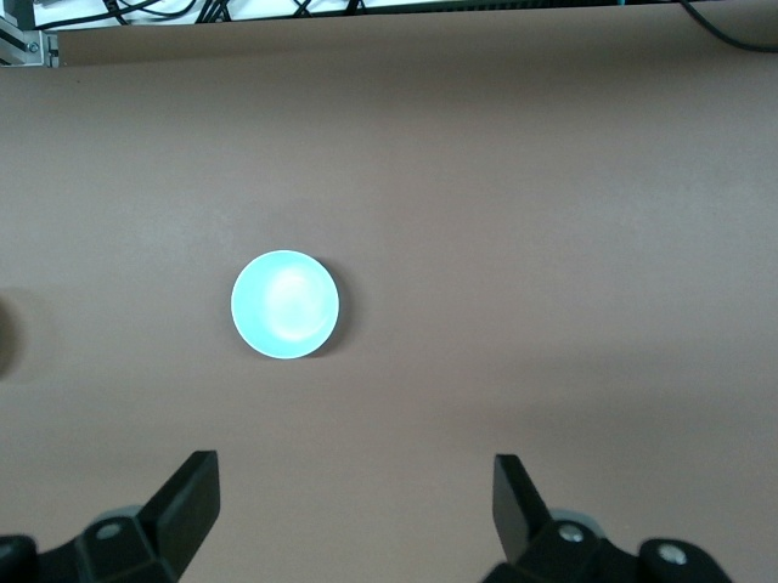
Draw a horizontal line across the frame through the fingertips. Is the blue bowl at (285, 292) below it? no
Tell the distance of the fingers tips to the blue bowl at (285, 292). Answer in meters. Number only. 0.416
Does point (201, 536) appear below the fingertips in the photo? yes
